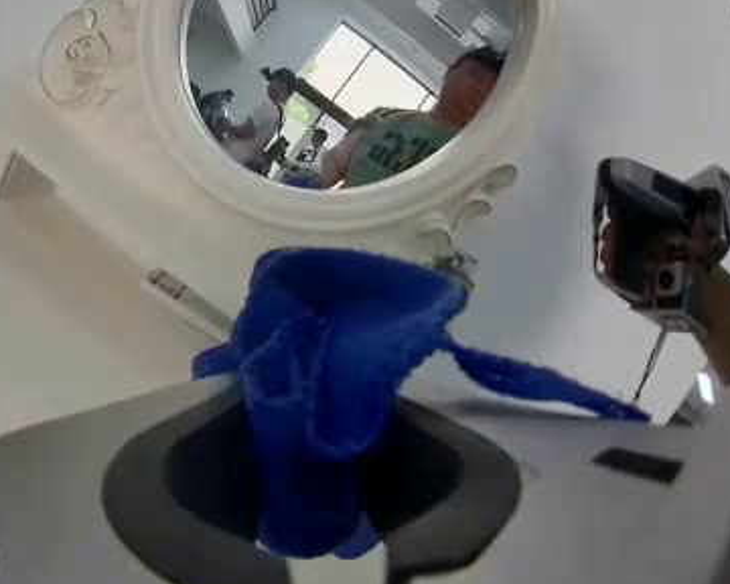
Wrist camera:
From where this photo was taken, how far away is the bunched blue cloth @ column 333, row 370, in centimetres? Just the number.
9.0
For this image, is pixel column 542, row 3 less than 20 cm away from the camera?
No.
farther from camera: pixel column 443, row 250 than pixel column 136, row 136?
Yes.
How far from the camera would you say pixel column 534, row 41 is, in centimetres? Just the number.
32.5
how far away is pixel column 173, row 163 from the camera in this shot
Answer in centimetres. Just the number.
30.0
